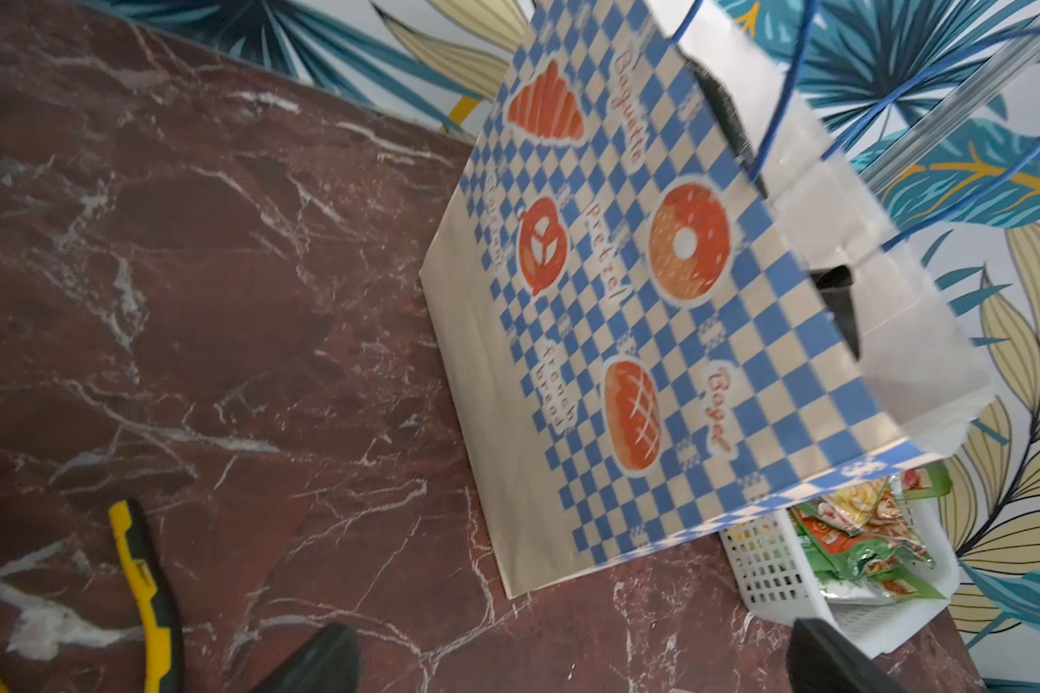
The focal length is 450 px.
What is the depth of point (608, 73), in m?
0.222
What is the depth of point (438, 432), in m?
0.363
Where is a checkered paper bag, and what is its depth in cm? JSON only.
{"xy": [666, 399], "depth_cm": 20.5}
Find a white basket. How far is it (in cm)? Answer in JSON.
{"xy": [769, 562], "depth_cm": 39.8}
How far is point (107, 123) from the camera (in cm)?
34.0
